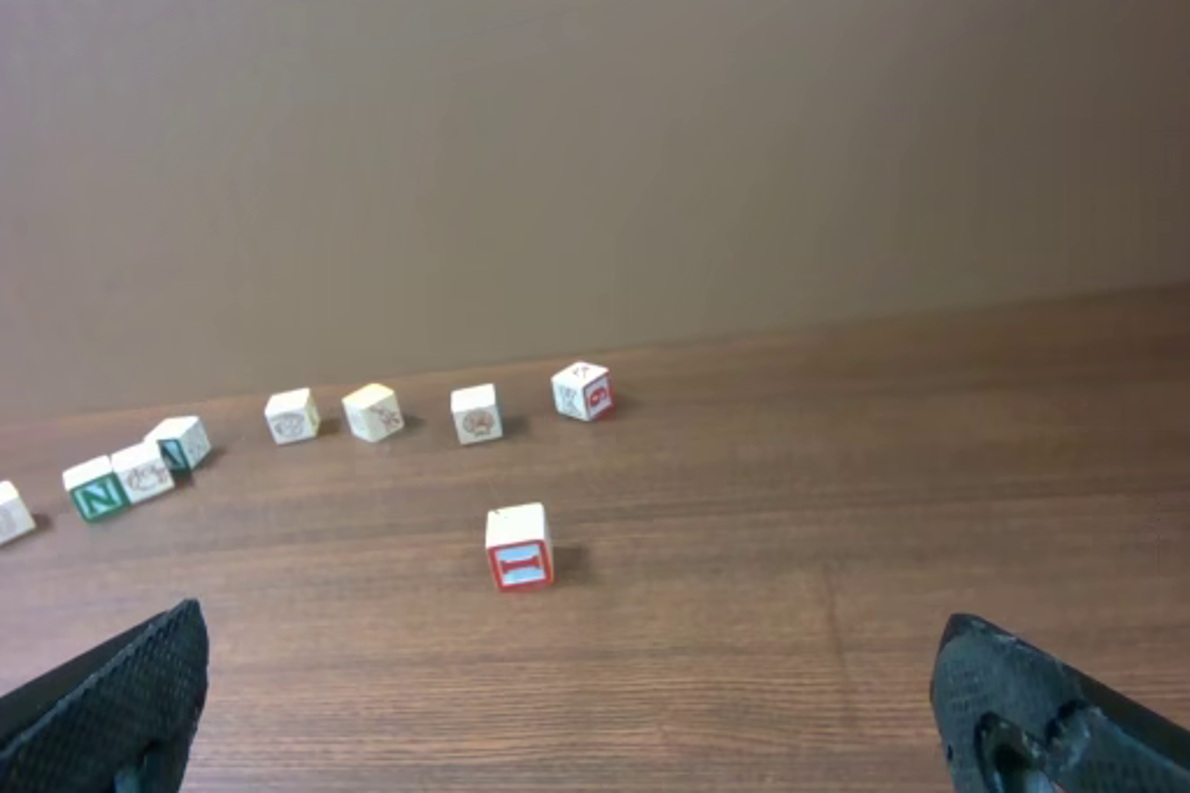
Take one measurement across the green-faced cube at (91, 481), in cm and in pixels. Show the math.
True size ≈ 4.1 cm
Edge pixels: (82, 463), (108, 515)
Apparent size = sqrt((108 - 82)^2 + (515 - 463)^2) = 58 px
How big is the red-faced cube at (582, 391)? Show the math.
True size ≈ 3.9 cm
Edge pixels: (554, 396), (609, 388)
Apparent size = sqrt((609 - 554)^2 + (396 - 388)^2) = 56 px
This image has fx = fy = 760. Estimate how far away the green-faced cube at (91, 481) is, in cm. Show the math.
Depth = focal length * true size / apparent size = 760 * 4.1 / 58 = 53.7 cm
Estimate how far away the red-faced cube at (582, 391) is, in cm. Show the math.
Depth = focal length * true size / apparent size = 760 * 3.9 / 56 = 52.9 cm
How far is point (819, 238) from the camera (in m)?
0.574
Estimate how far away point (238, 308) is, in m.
0.635
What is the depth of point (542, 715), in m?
0.310
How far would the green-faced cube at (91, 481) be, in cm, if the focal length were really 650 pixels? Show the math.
Depth = focal length * true size / apparent size = 650 * 4.1 / 58 = 45.9 cm
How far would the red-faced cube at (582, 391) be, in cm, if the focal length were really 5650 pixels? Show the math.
Depth = focal length * true size / apparent size = 5650 * 3.9 / 56 = 393.5 cm
